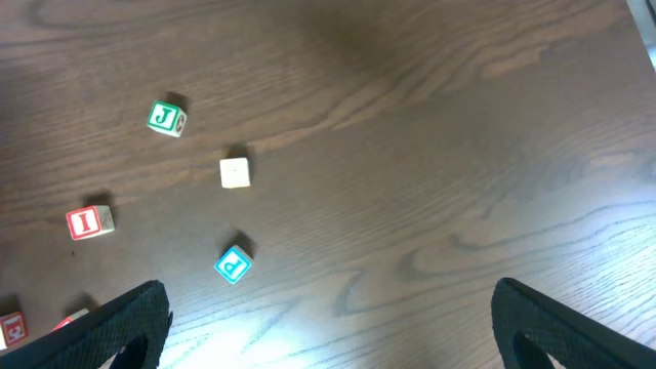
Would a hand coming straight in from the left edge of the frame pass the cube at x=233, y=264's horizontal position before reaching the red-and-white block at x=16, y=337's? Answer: no
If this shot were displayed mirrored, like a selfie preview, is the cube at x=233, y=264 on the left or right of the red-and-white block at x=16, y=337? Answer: left
